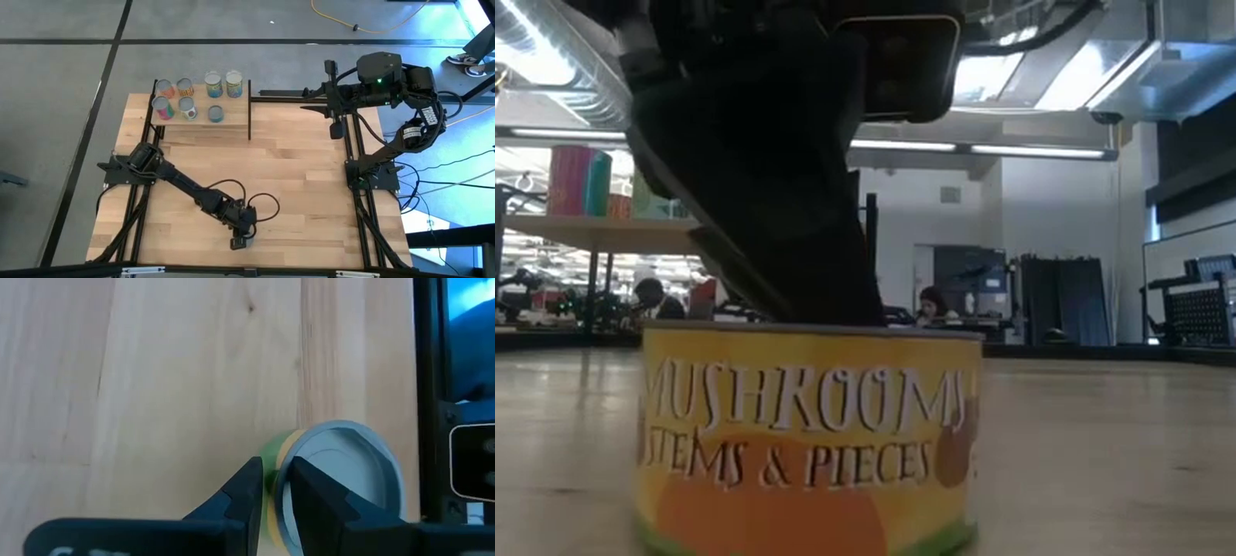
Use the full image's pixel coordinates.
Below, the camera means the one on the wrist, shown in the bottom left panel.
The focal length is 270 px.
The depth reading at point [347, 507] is 6.4 centimeters.
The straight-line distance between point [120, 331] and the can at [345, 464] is 12.1 centimeters.
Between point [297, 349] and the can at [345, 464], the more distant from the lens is point [297, 349].
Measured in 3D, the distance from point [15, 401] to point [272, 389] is 11.1 centimeters.
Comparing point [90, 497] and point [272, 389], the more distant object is point [272, 389].
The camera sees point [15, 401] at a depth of 10.4 centimeters.
